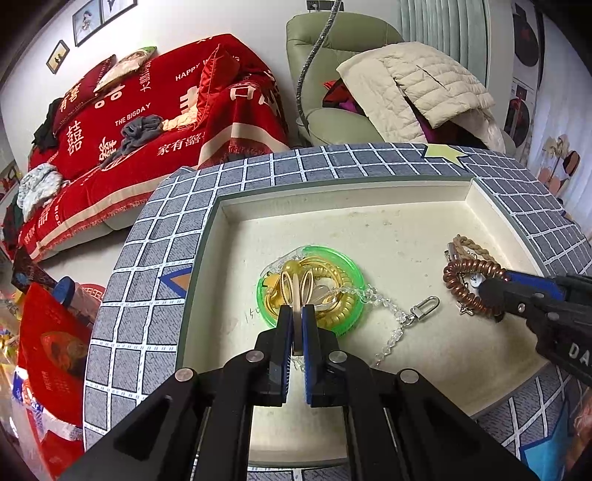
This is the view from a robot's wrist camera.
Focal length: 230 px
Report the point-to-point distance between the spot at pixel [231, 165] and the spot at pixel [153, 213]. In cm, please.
13.7
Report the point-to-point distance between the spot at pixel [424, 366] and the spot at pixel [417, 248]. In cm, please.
10.3
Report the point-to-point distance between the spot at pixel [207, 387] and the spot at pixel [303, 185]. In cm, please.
18.4
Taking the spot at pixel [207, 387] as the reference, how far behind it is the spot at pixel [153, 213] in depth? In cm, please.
19.5
